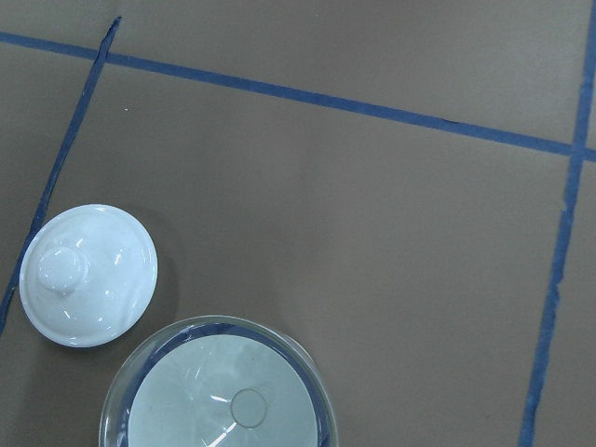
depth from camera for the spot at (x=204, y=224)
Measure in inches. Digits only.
13.4
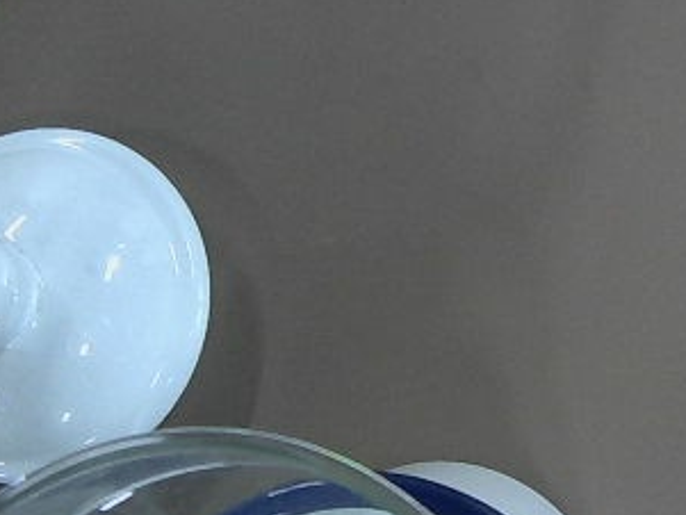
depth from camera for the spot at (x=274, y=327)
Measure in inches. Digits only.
13.1
